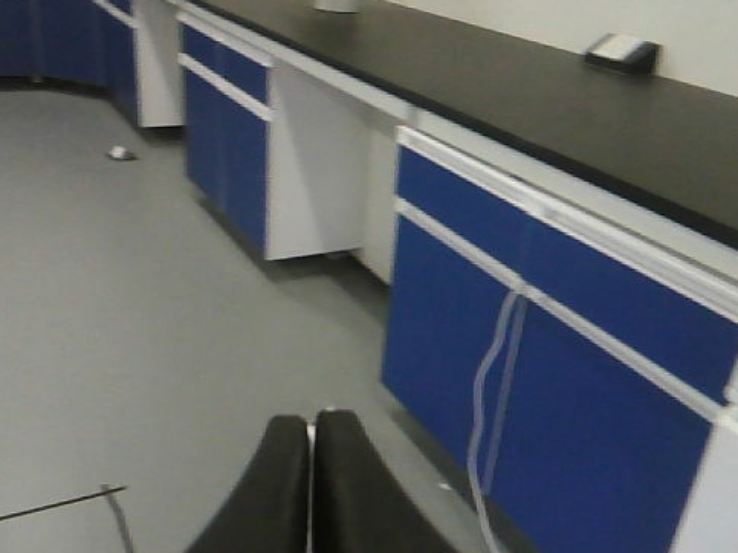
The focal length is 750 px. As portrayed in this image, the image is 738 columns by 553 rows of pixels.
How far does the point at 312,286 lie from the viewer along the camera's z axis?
2.27 m

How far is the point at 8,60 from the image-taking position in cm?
392.3

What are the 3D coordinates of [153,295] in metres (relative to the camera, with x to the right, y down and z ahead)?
(-0.620, 0.055, 2.133)

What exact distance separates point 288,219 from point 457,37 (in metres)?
0.70

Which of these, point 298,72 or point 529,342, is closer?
point 529,342

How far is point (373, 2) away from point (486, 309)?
1.48 metres

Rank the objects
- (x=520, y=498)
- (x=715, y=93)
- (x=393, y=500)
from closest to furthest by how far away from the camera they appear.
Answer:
1. (x=393, y=500)
2. (x=520, y=498)
3. (x=715, y=93)

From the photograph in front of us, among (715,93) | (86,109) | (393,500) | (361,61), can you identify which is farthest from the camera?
(86,109)

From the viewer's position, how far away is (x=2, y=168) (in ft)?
9.69

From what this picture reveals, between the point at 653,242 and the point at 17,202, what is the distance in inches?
91.36

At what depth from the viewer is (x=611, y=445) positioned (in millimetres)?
1144

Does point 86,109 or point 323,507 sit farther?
point 86,109

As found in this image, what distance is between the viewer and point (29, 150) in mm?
3178

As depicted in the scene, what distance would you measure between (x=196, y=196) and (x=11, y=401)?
4.428 ft

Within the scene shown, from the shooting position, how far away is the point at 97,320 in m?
1.99

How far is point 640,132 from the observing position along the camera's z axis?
1230 mm

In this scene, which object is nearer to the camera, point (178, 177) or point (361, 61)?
point (361, 61)

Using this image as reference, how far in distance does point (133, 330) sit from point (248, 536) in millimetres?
1981

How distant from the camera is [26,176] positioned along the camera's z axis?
2.90 metres

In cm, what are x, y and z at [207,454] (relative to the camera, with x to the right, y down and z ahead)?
(-33.9, 37.3, 156.1)

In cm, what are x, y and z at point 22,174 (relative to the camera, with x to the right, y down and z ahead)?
(-136.9, -40.3, 290.0)

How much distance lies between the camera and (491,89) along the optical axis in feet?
4.74

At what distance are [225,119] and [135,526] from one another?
1.37m
